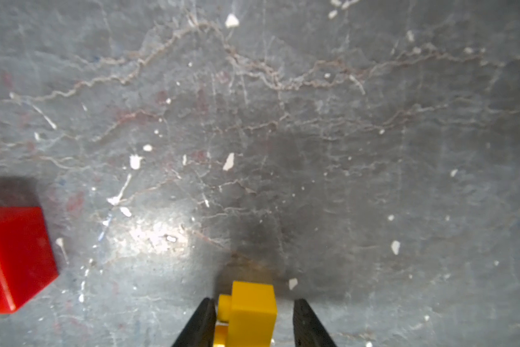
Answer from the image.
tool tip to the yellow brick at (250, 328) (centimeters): 1.2
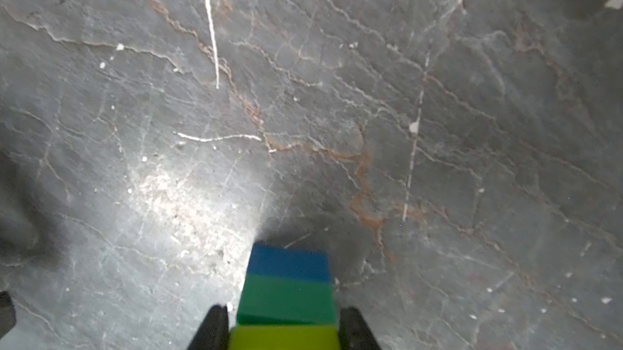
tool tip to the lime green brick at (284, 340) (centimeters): 1.2
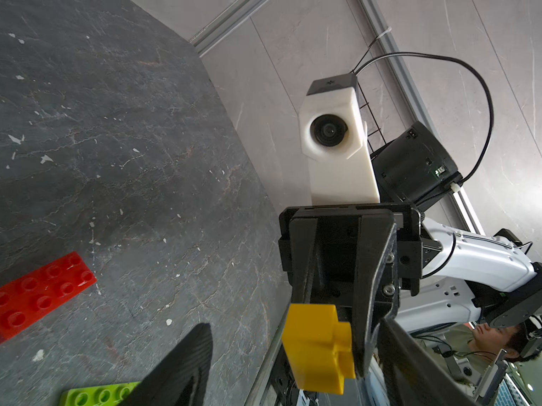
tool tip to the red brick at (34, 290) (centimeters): 20.9
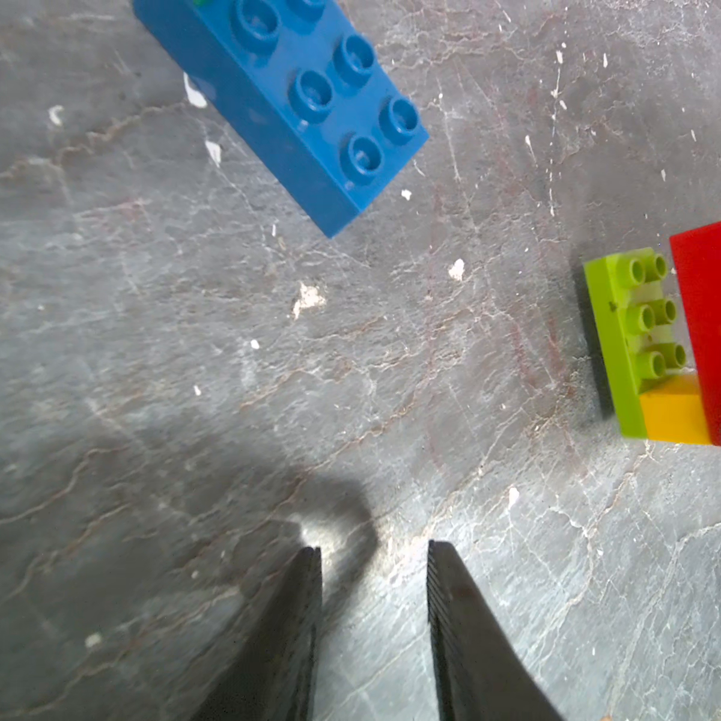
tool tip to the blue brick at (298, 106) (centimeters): 10.0
